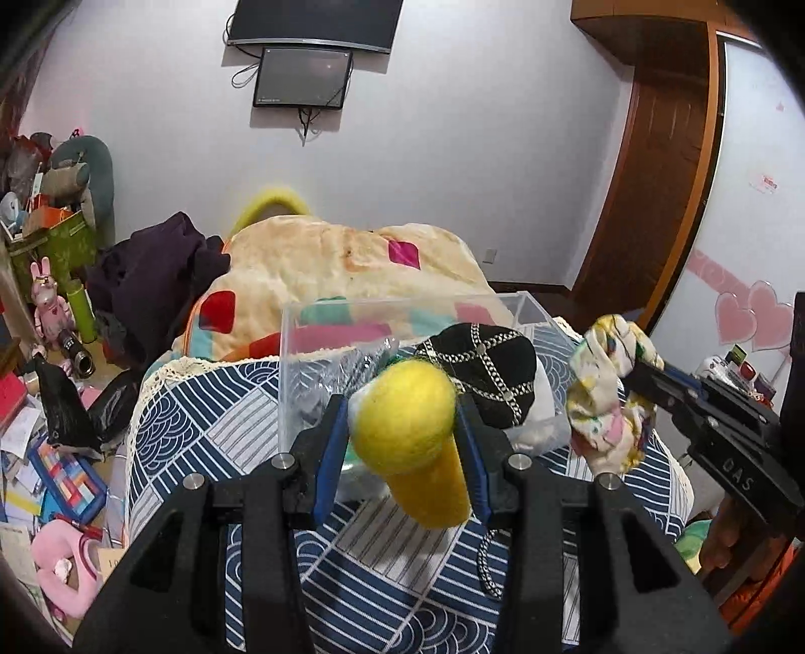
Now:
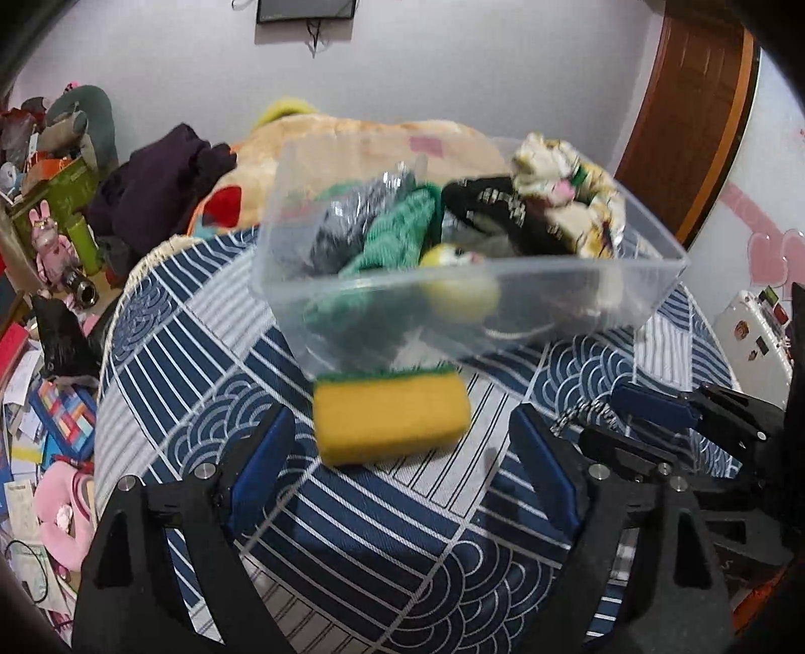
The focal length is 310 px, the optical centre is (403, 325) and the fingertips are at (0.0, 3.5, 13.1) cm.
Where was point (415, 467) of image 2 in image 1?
[388, 562]
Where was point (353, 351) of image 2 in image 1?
[352, 492]
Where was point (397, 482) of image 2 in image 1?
[375, 571]
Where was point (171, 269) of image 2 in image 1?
[186, 393]
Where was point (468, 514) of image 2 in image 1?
[424, 592]
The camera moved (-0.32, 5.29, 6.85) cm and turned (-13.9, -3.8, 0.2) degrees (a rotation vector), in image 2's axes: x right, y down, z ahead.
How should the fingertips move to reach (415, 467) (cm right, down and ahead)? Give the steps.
In image 1: (388, 562)
Lens distortion: too large to triangulate
Depth ≈ 13.4 cm
Right of the camera ≈ 0.6 cm
Down from the camera ≈ 6.6 cm
Offset = (right, down, depth) − fingertips = (0.6, 6.6, 13.4) − (0.0, 3.5, 13.1) = (0.6, 3.1, 0.3) cm
If I closed now, would that point be between the fingertips? no
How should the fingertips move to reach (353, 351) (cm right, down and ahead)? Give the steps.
In image 1: (352, 492)
Lens distortion: too large to triangulate
Depth ≈ 14.0 cm
Right of the camera = (x − centre x) × depth / focal length = (353 − 403) × 14.0 / 310 = -2.3 cm
Down from the camera = (y − centre y) × depth / focal length = (351 − 325) × 14.0 / 310 = 1.2 cm
Offset = (right, down, depth) − fingertips = (-2.3, 1.2, 14.0) − (0.0, 3.5, 13.1) = (-2.3, -2.3, 0.9) cm
If I closed now, would that point be between the fingertips? no
